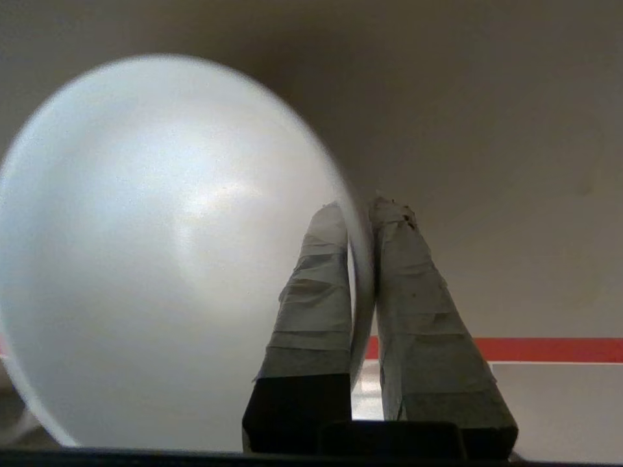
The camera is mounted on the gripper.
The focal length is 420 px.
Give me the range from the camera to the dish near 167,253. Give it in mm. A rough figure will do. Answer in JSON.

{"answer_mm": 169}

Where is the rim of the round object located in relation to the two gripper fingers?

The rim is between the two gripper fingers.

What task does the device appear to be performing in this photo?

The gripper appears to be grasping a bowl by its rim.

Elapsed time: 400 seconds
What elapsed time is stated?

400 seconds

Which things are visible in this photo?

A white bowl, two tape-wrapped gripper fingers, a plain grayish-brown surface and a red stripe are visible.

